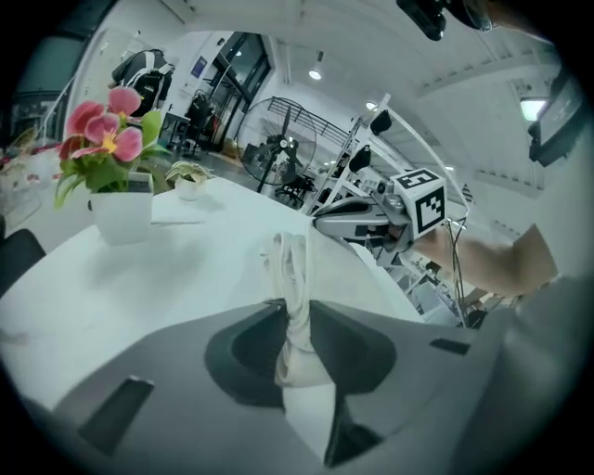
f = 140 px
The spot at (353, 137) farther than the spot at (185, 301) by?
[A] 4 ft
[B] 2 ft
[C] 3 ft
[A] 4 ft
What depth does the camera see the spot at (184, 159) at?
[A] 14 ft
[B] 29 ft
[C] 7 ft
[C] 7 ft
Does the spot at (285, 139) lie beyond 8.6 ft of the camera?
[A] No
[B] Yes
[A] No
Identify the one closer to the camera: the spot at (347, 125) or the spot at (196, 256).
[A] the spot at (347, 125)
[B] the spot at (196, 256)
[B] the spot at (196, 256)
How far does the spot at (178, 142) lie from the point of view of this shot?
[A] 13 ft
[B] 40 ft
[C] 7 ft
[D] 23 ft
[C] 7 ft
